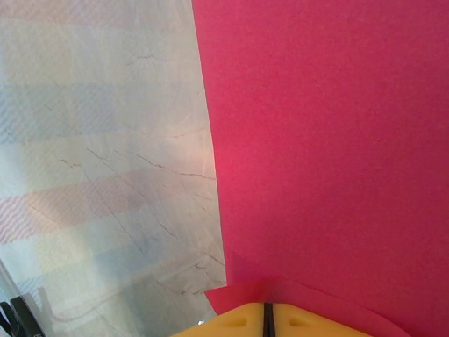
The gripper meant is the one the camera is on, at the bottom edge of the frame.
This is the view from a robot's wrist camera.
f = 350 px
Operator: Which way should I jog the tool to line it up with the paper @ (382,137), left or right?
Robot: right
